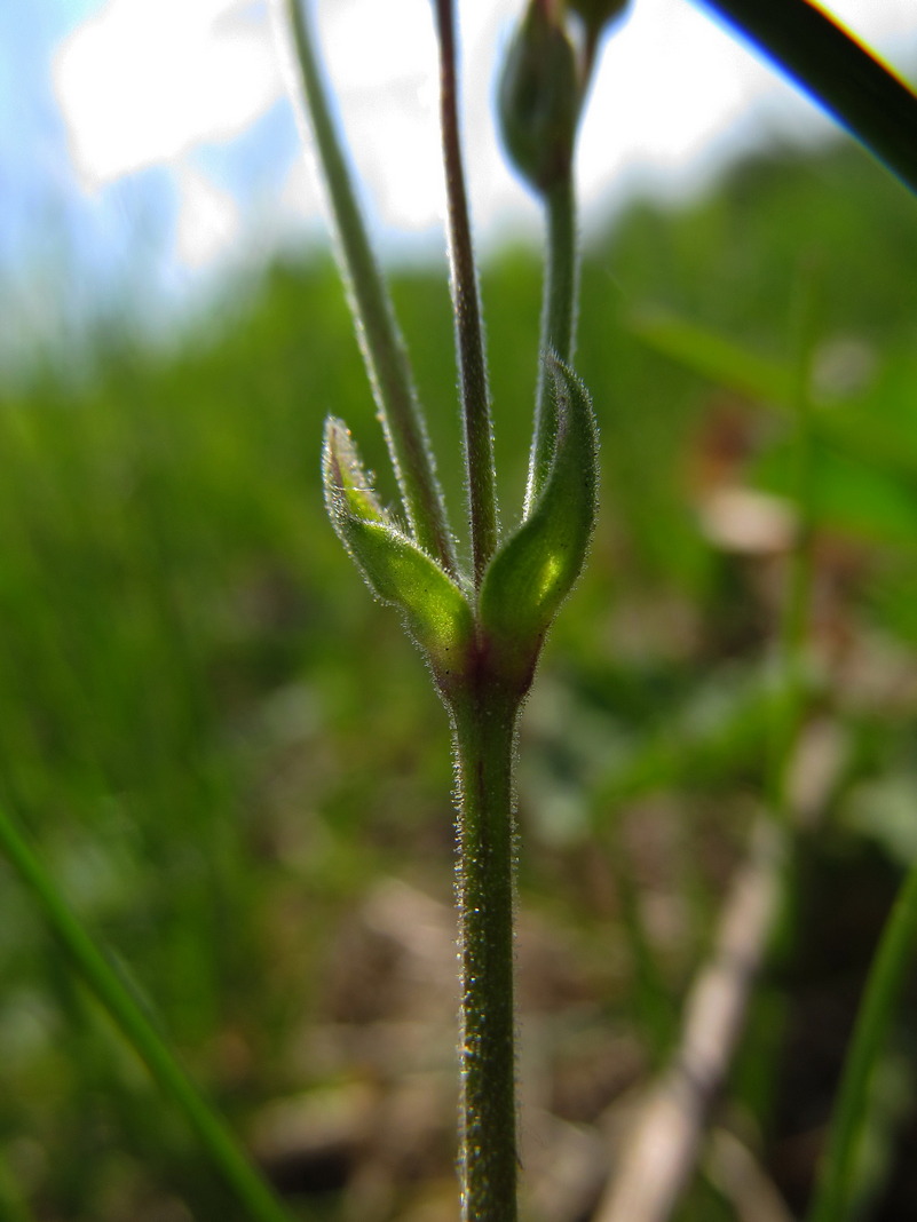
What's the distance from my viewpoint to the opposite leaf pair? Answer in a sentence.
From where the picture was taken, the opposite leaf pair is about 5.8 cm away.

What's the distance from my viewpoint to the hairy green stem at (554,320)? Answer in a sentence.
From where the picture was taken, the hairy green stem at (554,320) is about 6.3 cm away.

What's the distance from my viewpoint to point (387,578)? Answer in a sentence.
From where the picture was taken, point (387,578) is about 5.9 cm away.

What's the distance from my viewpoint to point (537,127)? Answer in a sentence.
From where the picture was taken, point (537,127) is about 6.8 cm away.

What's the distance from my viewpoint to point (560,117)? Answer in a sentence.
From where the picture was taken, point (560,117) is about 6.8 cm away.

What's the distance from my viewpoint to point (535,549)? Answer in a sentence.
From where the picture was taken, point (535,549) is about 5.8 cm away.

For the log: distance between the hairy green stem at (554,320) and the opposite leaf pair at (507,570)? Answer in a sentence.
The vector from the hairy green stem at (554,320) to the opposite leaf pair at (507,570) has a length of 1.1 cm.

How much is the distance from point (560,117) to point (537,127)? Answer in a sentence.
distance from point (560,117) to point (537,127) is roughly 0.1 cm

